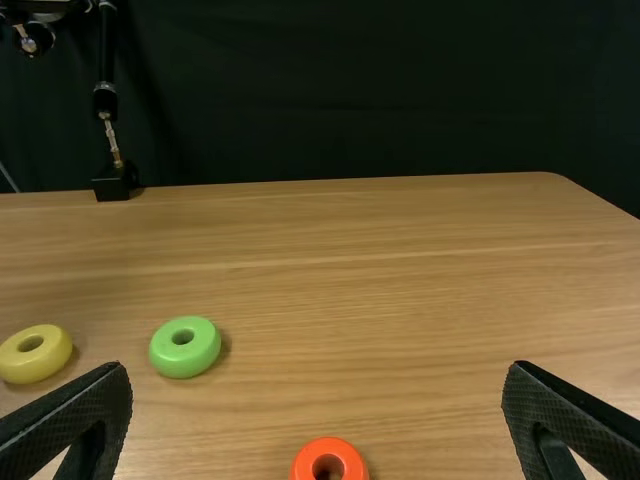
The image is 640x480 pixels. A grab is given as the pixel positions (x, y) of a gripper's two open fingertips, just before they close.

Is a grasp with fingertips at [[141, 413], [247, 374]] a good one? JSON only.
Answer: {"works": false, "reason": "misses"}

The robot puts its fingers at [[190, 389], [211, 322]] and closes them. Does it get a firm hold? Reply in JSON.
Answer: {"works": true}

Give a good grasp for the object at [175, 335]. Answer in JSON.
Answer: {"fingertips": [[136, 369], [233, 338]]}

